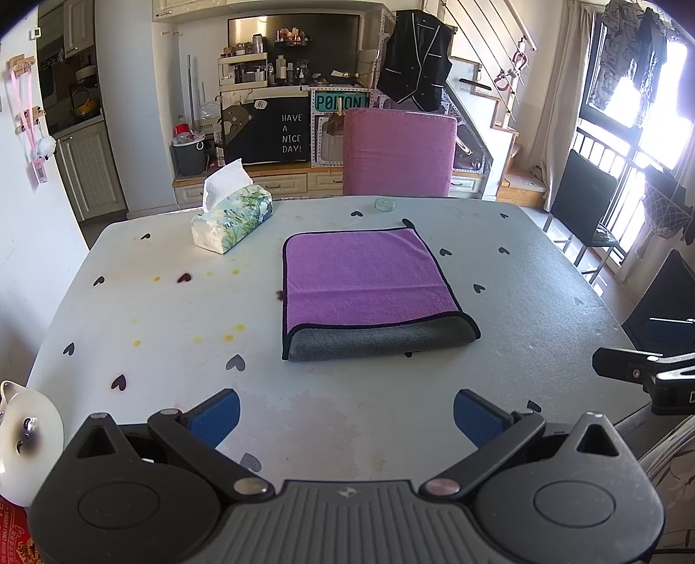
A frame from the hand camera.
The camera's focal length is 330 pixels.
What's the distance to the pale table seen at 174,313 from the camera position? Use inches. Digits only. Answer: 19.8
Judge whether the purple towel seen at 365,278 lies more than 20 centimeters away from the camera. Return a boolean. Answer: true
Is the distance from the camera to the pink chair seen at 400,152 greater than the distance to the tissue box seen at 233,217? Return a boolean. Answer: true
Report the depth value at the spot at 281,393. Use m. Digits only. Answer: 0.419
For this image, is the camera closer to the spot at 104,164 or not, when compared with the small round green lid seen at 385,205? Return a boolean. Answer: false
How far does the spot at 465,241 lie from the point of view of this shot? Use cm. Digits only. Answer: 69.9
